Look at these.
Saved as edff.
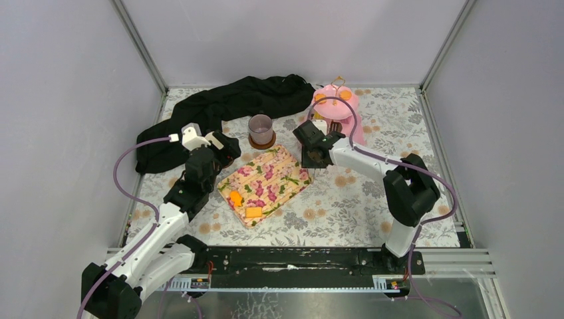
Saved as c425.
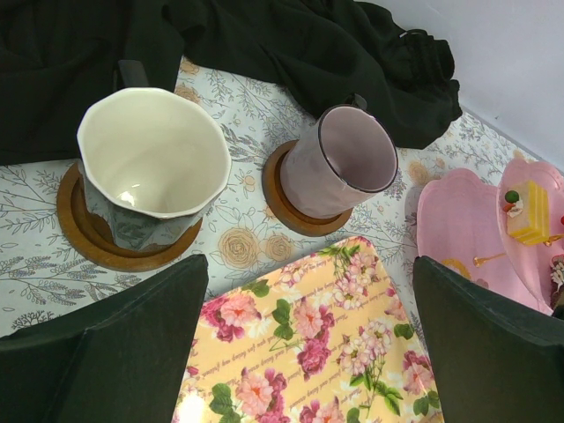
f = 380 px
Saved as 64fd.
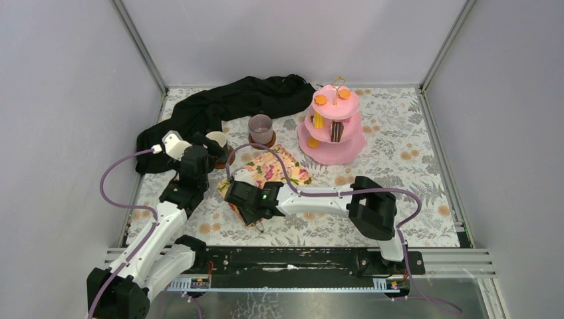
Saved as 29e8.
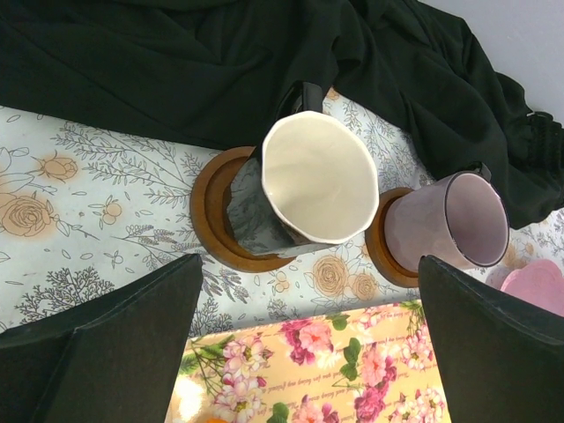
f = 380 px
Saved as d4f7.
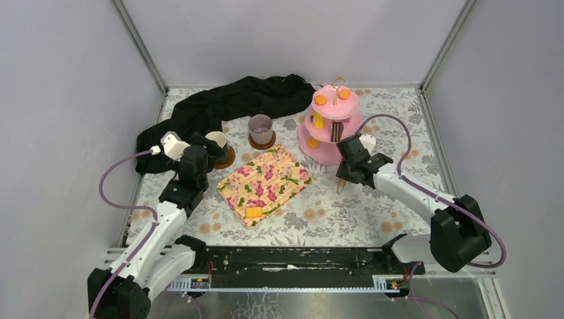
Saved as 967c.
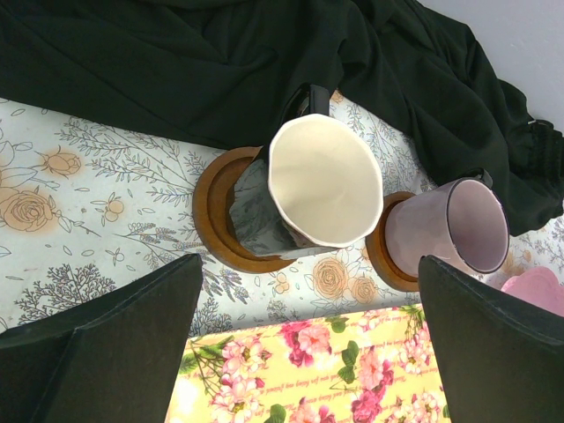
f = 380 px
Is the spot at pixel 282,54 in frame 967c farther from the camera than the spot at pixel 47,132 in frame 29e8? yes
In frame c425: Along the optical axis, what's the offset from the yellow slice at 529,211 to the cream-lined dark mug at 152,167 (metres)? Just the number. -0.069
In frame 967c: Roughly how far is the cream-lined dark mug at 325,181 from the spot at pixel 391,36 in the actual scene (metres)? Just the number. 0.255
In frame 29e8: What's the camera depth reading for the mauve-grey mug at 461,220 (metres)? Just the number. 0.372
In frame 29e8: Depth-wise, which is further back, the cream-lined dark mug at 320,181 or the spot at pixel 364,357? spot at pixel 364,357
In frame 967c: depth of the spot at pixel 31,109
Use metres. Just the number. 0.275
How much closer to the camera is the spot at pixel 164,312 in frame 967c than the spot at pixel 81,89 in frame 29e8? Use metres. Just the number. 0.159
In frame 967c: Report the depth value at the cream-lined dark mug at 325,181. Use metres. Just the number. 0.284
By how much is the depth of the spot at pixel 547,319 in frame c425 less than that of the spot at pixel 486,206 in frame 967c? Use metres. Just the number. 0.272
